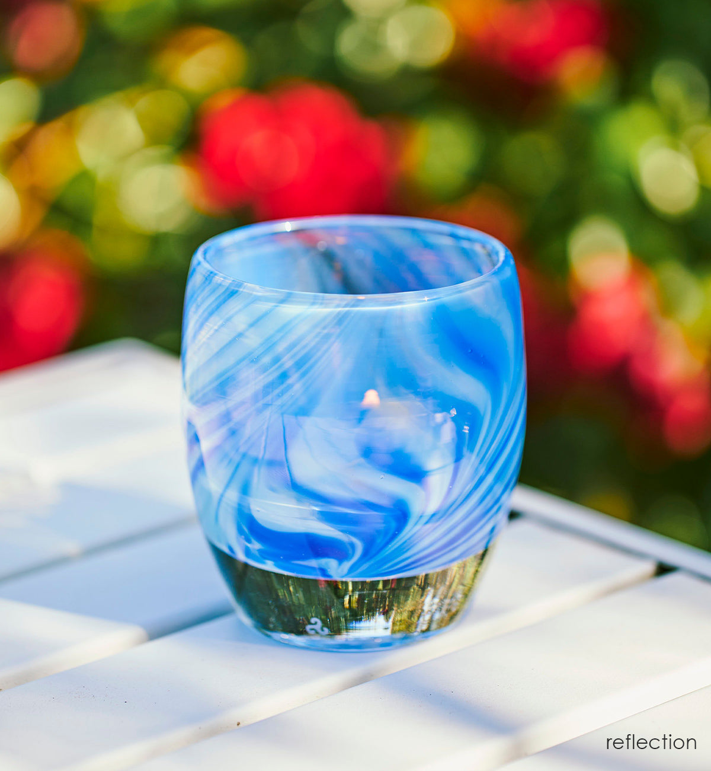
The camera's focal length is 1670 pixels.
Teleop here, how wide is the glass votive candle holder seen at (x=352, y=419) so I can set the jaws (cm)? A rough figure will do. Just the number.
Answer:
8
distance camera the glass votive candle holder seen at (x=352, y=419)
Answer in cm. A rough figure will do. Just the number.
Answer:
38
